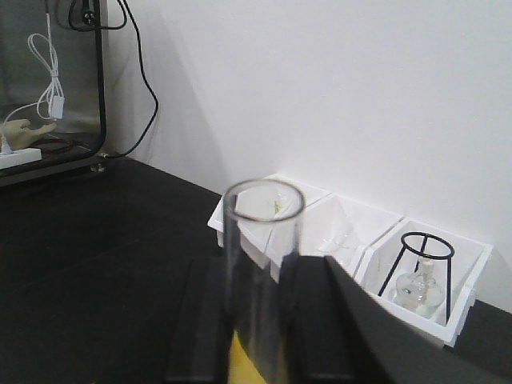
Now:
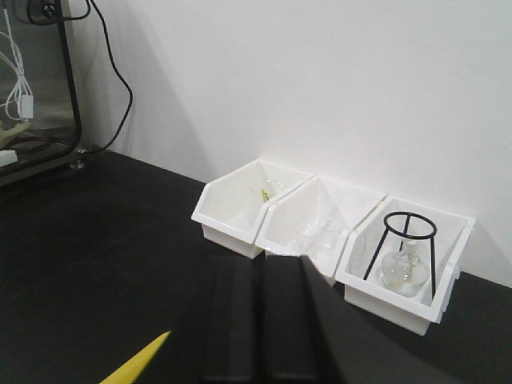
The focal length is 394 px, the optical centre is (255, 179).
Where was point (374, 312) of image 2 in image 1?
hidden
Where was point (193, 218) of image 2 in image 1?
[209, 224]
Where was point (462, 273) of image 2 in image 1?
[476, 301]
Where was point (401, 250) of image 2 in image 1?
[416, 270]
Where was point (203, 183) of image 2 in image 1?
[220, 195]
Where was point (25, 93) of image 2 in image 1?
[57, 94]
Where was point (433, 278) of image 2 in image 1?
[448, 300]
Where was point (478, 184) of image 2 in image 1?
[497, 210]
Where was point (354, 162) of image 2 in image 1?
[373, 182]
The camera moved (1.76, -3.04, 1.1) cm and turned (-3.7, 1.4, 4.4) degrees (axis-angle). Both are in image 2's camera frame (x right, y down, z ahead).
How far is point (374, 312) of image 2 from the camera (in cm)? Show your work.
Match in image 1: hidden, so can't triangulate
Depth by eye ≈ 62.5 cm
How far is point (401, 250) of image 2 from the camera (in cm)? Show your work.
Match in image 1: (416, 270)
Lens distortion: small
With the camera's turn undone = (416, 270) rotated by (3.7, -1.4, -4.4) degrees = (408, 231)
Shift in y = 231 − 250 = -19 px
Pixels from centre = 231 − 179 = 52 px
Depth = (focal length × move down − pixels from centre × move ahead) ÷ shift = (394 × (-3.04) − 52 × 1.1) ÷ (-19) = (-1197.76 − 57.2) ÷ (-19) = -1254.96 ÷ (-19) = 66.1 cm
